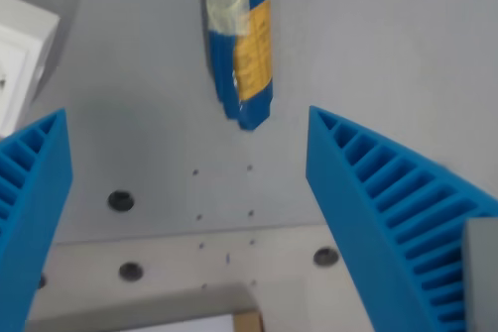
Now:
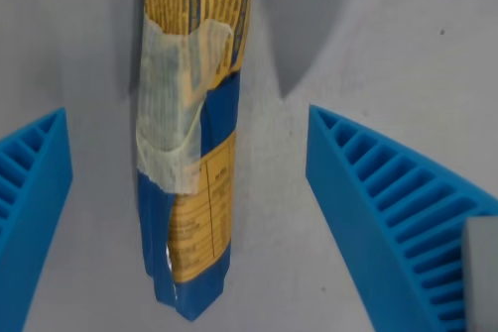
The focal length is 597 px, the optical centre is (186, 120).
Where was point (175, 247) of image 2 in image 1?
[238, 74]
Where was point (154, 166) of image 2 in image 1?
[220, 21]
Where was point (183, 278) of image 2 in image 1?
[244, 97]
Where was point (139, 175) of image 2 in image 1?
[210, 32]
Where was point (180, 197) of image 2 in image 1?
[238, 38]
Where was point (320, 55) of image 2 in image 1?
out of view
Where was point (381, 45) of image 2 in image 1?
out of view
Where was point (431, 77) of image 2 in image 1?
out of view
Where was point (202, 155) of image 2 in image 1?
[250, 9]
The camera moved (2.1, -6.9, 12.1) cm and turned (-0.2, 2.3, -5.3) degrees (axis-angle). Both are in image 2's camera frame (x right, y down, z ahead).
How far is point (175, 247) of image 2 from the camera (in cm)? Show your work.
In image 1: (238, 74)
Lens distortion: small
Without the rotation = (238, 74) rotated by (0.2, -2.3, 5.3) degrees = (218, 76)
Disparity in y = 76 - 247 = -171 px
Pixels from centre = 76 - 120 = -44 px
Depth = (focal length × move down - pixels from centre × move ahead) / disparity = (597 × (-6.9) - (-44) × 12.1) / (-171) = (-4119.3 - (-532.4)) / (-171) = -3586.9 / (-171) = 21.0 cm
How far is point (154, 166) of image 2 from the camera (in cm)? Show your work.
In image 1: (220, 21)
Lens distortion: small
Without the rotation = (220, 21) rotated by (0.2, -2.3, 5.3) degrees = (205, 21)
Disparity in y = 21 - 166 = -145 px
Pixels from centre = 21 - 120 = -99 px
Depth = (focal length × move down - pixels from centre × move ahead) / disparity = (597 × (-6.9) - (-99) × 12.1) / (-145) = (-4119.3 - (-1197.9)) / (-145) = -2921.4 / (-145) = 20.1 cm
